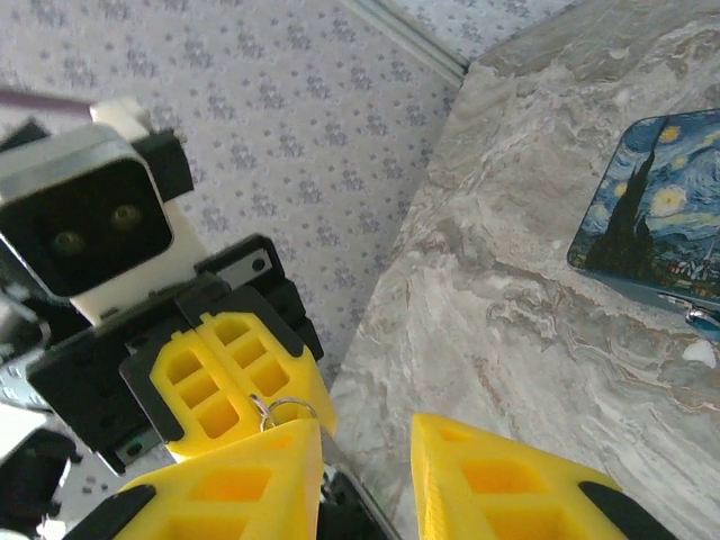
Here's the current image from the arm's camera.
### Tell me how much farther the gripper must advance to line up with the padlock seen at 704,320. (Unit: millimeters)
~173 mm

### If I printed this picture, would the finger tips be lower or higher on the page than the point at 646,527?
higher

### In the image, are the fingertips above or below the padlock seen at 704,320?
below

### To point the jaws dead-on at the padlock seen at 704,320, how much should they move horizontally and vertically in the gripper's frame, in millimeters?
right 224 mm; down 79 mm

